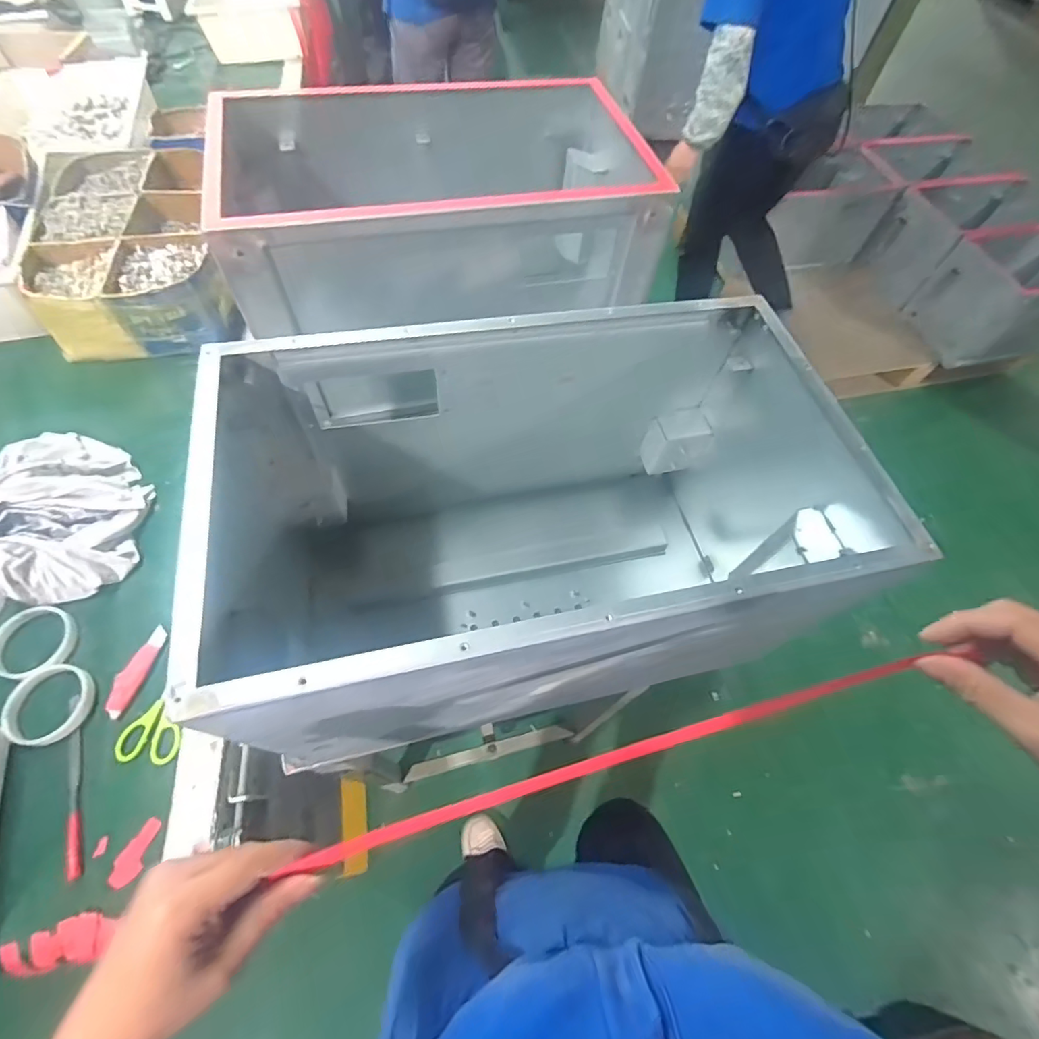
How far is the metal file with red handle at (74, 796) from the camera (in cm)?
51.9
